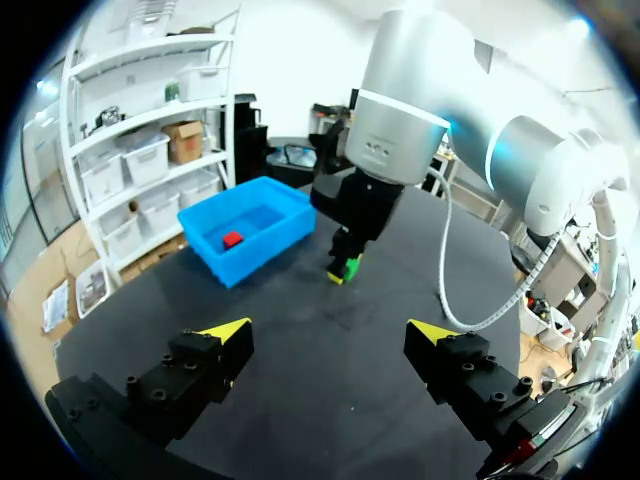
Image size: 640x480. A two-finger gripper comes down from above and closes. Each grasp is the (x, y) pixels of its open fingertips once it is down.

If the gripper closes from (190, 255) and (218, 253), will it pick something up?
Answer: No

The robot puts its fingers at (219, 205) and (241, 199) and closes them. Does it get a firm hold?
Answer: No

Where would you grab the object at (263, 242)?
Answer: [[193, 264], [214, 245]]

